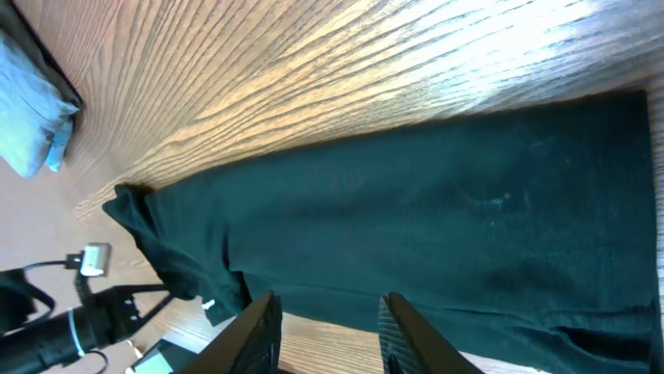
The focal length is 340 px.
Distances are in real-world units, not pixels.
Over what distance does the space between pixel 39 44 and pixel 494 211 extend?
23.92 inches

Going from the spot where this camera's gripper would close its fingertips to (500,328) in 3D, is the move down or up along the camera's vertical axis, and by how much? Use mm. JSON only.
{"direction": "down", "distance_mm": 53}

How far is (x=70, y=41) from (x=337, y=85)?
39.1 cm

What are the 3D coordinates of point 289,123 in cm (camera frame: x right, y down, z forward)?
(-3.0, -4.7, 25.4)

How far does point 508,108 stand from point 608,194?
0.056 metres

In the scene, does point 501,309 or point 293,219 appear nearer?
point 501,309

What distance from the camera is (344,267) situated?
26.3 cm

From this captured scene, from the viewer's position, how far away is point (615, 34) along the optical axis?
0.424ft

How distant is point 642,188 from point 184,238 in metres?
0.408

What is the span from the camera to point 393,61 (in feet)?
0.609

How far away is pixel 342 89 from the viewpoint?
0.213 m

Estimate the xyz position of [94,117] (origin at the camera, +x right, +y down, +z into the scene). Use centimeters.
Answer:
(-33.4, -9.7, 47.6)

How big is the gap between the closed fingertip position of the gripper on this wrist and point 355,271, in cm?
16.8

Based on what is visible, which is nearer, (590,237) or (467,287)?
(590,237)

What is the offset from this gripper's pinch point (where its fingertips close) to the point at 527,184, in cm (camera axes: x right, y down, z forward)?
(9.4, -3.5, 6.3)

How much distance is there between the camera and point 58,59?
1.493 feet

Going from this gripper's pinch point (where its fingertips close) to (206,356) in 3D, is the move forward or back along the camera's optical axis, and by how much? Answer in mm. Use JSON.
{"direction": "back", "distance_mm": 37}

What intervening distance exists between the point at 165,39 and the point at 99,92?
0.199 metres

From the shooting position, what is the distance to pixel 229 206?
336 mm

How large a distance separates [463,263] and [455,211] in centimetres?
3.6

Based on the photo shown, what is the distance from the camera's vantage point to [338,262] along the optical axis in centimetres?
26.5

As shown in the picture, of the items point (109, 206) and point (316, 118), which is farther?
point (109, 206)

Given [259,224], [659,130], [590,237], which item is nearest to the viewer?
[659,130]

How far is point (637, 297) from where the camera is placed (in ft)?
0.507

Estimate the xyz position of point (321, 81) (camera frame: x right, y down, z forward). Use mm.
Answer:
(-5, -68, 220)

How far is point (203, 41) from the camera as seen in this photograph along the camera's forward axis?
267 millimetres

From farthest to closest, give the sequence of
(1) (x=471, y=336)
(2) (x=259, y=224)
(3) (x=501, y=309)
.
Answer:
(2) (x=259, y=224), (1) (x=471, y=336), (3) (x=501, y=309)
